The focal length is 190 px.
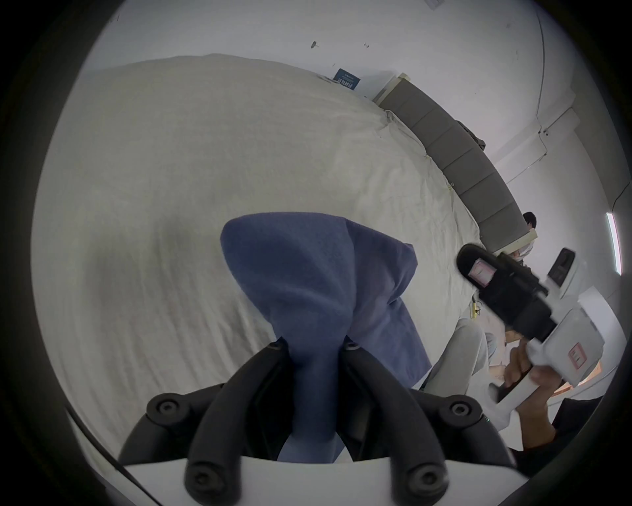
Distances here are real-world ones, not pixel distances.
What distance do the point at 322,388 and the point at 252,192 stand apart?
0.654 feet

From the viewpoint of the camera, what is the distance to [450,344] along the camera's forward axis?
1.155 ft

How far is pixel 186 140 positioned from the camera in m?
0.176

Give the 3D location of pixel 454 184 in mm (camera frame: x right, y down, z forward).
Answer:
(679, -342, 718)

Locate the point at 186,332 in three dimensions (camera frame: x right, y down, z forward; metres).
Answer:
(-0.103, 0.063, 0.116)

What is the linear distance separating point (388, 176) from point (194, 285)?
46.2 centimetres

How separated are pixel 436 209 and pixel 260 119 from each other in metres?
0.590

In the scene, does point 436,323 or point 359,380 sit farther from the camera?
point 436,323

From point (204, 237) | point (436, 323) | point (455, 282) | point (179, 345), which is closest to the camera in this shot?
point (179, 345)

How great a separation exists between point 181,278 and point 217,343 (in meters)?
0.062

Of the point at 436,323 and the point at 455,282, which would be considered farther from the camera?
the point at 455,282

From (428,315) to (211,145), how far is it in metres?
0.444

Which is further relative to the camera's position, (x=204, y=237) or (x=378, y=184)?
(x=378, y=184)

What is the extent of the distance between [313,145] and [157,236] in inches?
11.44

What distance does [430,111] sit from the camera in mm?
699

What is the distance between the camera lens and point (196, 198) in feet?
0.529

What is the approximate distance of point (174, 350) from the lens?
10.5 cm

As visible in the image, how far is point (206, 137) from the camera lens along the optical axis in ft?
0.636

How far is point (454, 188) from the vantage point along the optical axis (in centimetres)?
72.0

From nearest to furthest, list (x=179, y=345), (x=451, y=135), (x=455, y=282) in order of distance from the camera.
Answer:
(x=179, y=345)
(x=455, y=282)
(x=451, y=135)

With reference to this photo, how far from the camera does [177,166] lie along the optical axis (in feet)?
0.523

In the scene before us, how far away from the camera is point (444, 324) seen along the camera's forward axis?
321 millimetres

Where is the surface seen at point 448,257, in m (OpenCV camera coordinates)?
(0.370, 0.012, 0.440)
